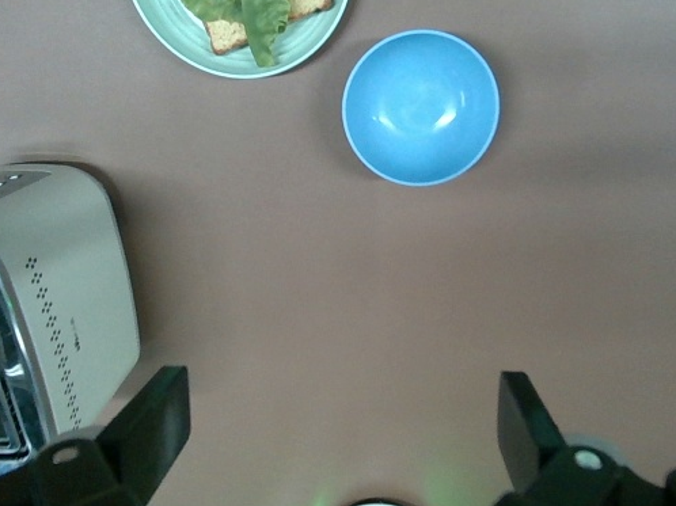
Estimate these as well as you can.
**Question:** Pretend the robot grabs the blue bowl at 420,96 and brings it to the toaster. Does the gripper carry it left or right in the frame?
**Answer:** Left

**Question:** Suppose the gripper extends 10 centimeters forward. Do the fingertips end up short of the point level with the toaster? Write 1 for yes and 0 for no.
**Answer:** 1

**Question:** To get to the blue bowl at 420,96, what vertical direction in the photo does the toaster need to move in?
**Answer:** Up

